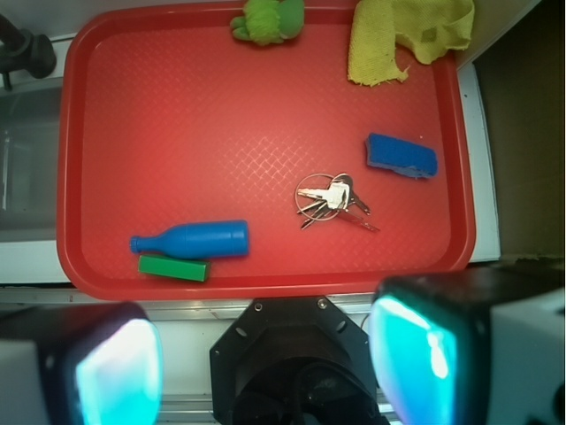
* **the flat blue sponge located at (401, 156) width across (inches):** 1.3
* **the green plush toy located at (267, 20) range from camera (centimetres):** 26.7
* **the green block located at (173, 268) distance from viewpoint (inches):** 10.1
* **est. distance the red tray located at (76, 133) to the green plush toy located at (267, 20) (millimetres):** 217
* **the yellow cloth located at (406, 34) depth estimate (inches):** 11.2
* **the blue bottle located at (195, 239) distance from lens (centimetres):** 25.3
